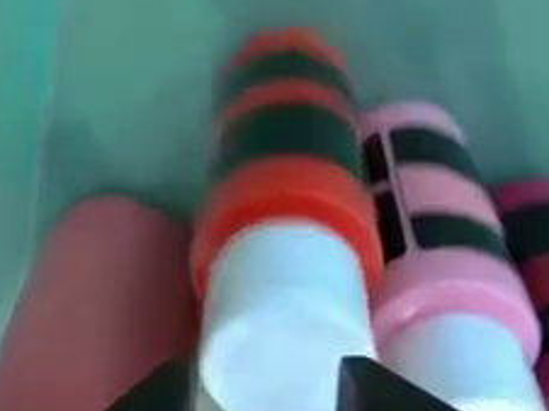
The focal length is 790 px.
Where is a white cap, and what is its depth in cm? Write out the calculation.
Position in the image: (285, 319)
Edges: (202, 325), (368, 325)
Apparent size = 368 - 202 = 166 px
Real size ≈ 2.3 cm
Depth = focal length · real size / apparent size = 790 · 2.3 / 166 = 10.9 cm
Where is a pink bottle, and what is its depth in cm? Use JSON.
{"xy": [457, 329], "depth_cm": 14.0}
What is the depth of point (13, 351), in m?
0.172
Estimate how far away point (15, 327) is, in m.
0.180
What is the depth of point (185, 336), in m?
0.182
